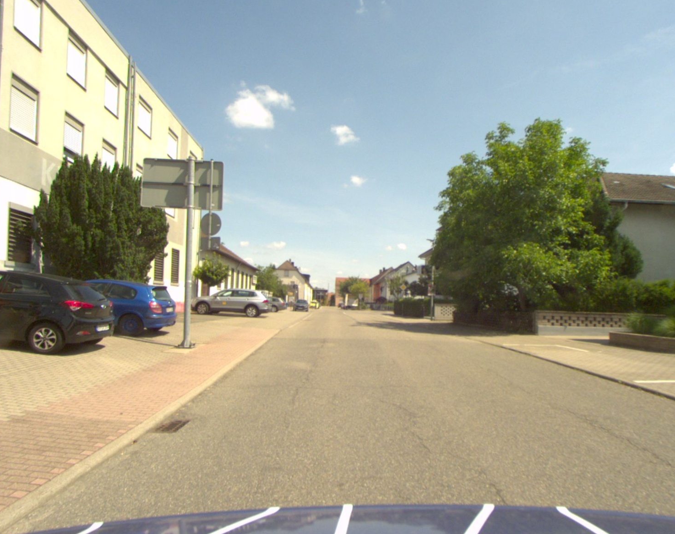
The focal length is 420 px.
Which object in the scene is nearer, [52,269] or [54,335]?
[54,335]

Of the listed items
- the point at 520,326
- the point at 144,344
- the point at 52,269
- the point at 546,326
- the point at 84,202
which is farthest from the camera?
the point at 520,326

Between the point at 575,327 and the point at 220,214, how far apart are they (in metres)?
14.6

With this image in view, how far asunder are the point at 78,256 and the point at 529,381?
12.6 meters

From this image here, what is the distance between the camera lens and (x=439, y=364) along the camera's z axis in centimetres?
981

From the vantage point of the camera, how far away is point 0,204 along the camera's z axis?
39.4 ft

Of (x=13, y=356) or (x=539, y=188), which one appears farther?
(x=539, y=188)

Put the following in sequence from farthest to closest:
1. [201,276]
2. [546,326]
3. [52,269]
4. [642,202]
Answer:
[201,276] > [642,202] > [546,326] > [52,269]

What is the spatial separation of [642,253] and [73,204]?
2417cm

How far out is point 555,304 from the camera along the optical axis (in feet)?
55.7

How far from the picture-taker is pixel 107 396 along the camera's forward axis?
6.27 m

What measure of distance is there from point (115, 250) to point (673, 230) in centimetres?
2467

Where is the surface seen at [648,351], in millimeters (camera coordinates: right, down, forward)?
(8580, 2351, 11094)

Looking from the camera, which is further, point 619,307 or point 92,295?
point 619,307

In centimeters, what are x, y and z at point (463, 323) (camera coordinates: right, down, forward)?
(802, 363, 2605)

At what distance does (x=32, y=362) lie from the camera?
25.6 feet

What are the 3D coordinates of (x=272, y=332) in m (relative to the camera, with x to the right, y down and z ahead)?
(-2.45, 2.54, 15.81)

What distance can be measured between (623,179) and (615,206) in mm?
5087

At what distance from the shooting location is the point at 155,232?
551 inches

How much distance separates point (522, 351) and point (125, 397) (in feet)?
33.9

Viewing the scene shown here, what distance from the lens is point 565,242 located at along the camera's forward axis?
712 inches

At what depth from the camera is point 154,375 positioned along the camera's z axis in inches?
307

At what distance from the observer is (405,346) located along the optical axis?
13.1m
